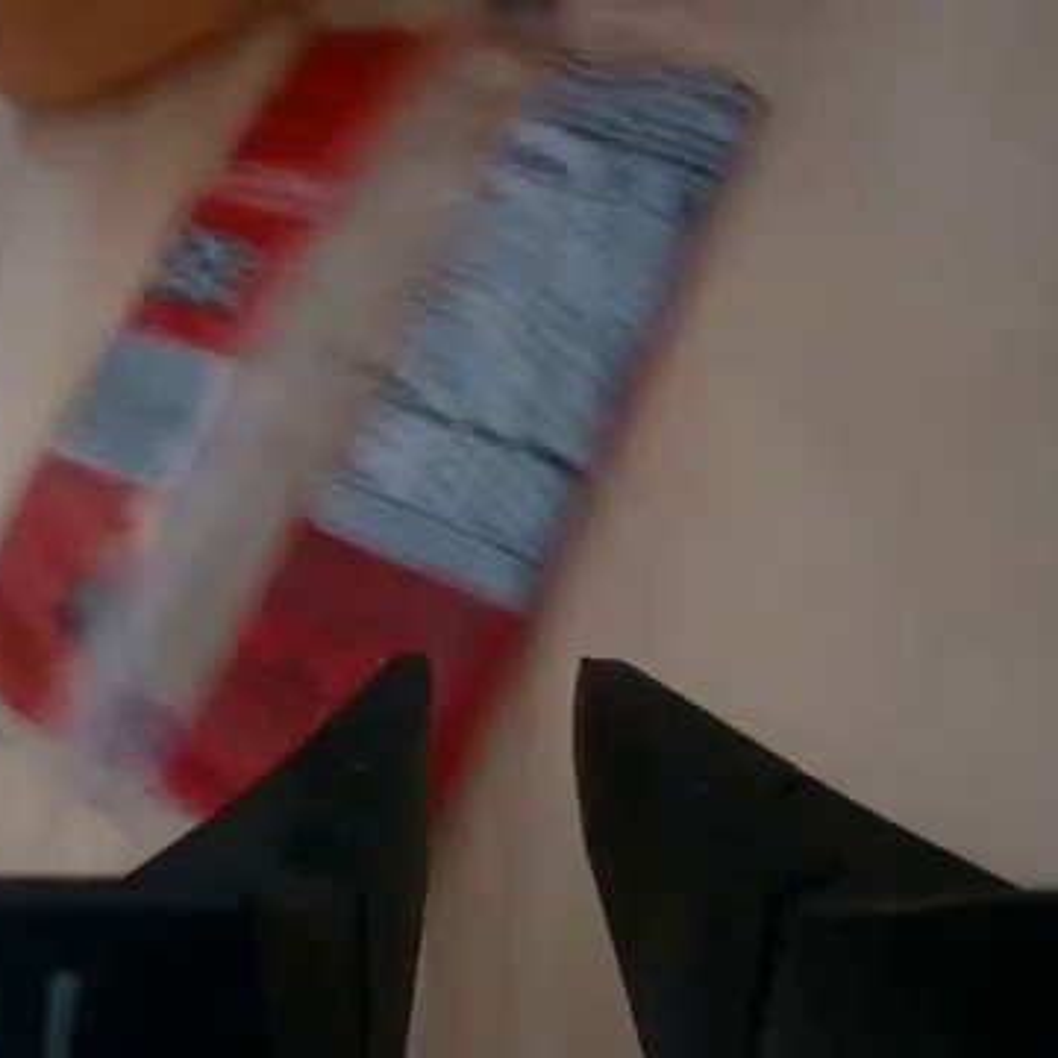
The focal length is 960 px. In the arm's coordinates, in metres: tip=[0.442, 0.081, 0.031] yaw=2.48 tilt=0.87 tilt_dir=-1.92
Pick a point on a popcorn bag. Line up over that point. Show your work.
Popcorn bag: pixel (292, 518)
Where the gripper would land: (582, 768)
Offset right in the image ≈ -0.043 m
Offset up in the image ≈ 0.041 m
Image right, in the arm's axes = (cos(yaw), sin(yaw)) = (cos(2.48), sin(2.48)) = (-0.789, 0.614)
Image up, in the arm's axes = (-sin(yaw), cos(yaw)) = (-0.614, -0.789)
Move = offset right × image right + offset up × image up = -0.043 × (-0.789, 0.614) + 0.041 × (-0.614, -0.789) = (0.009, -0.059) m
Target = tip + move = (0.442, 0.081) + (0.009, -0.059) = (0.451, 0.022) m
Length of the move = √(0.009² + (-0.059)²) = 0.060 m
Lined up before the move (within 0.02 m)? 0.060 ≥ 0.02, so no
